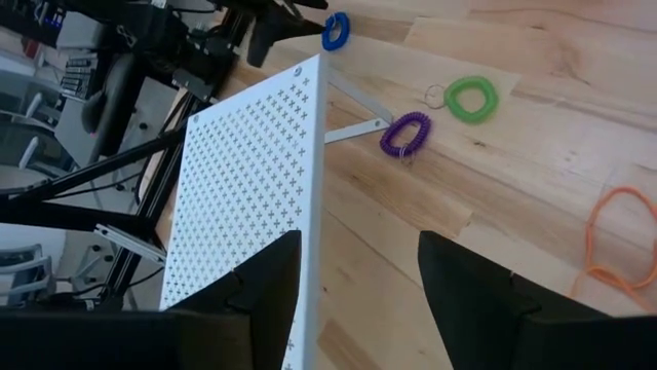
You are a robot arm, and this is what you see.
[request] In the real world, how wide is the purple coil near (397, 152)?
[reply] approximately 58 mm
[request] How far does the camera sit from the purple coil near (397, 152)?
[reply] approximately 371 mm
